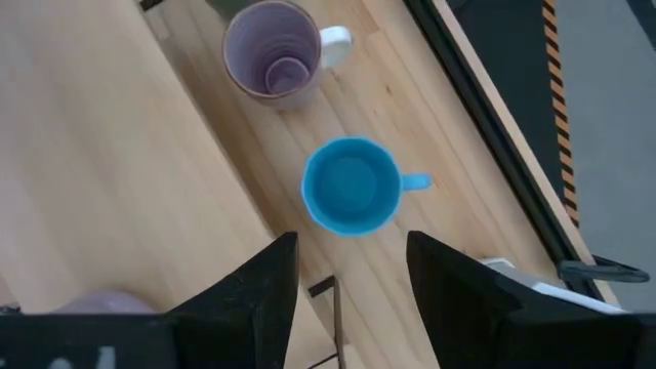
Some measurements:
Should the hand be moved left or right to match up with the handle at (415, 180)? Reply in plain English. For alignment with the handle at (415, 180), the direction of travel is right.
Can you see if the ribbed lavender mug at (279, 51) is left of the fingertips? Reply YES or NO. YES
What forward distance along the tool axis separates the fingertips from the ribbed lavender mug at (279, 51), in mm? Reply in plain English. In the pointing direction, the distance still to close between the jaws and the ribbed lavender mug at (279, 51) is 291 mm.
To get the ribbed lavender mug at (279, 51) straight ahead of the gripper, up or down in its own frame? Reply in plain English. For pointing at the ribbed lavender mug at (279, 51), the required vertical shift in the gripper's frame is up.
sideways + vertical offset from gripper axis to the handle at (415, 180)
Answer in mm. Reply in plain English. In the gripper's own frame, pointing the fingers straight at the handle at (415, 180) calls for a shift of 70 mm to the right and 46 mm down.
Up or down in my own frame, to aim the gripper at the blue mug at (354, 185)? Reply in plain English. In the tool frame, pointing straight at the blue mug at (354, 185) requires the gripper to move down.
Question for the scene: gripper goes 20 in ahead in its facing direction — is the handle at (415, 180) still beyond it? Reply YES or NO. NO
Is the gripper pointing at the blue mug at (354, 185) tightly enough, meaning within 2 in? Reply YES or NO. NO
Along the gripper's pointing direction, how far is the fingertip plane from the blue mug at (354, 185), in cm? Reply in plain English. Counting only the direction the gripper points, the blue mug at (354, 185) is ahead of the jaw tips by 26.2 cm.
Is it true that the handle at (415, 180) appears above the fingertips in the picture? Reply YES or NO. YES.
